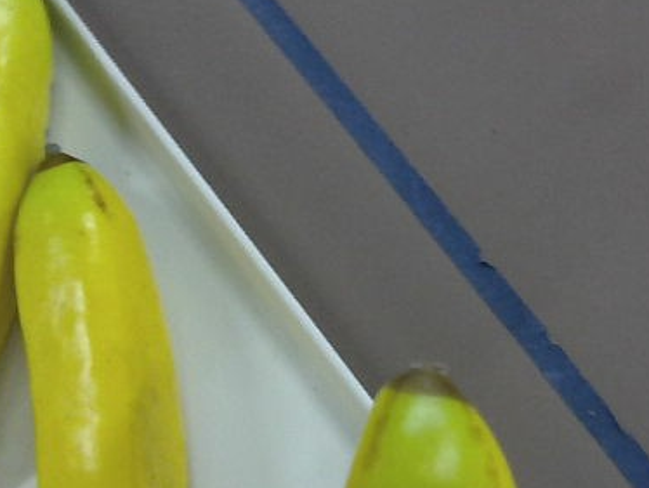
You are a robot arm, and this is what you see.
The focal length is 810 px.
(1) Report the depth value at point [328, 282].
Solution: 25.0 centimeters
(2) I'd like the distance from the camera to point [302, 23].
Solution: 27.3 centimeters
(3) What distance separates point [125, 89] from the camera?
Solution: 25.8 centimeters
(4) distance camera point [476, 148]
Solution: 26.1 centimeters
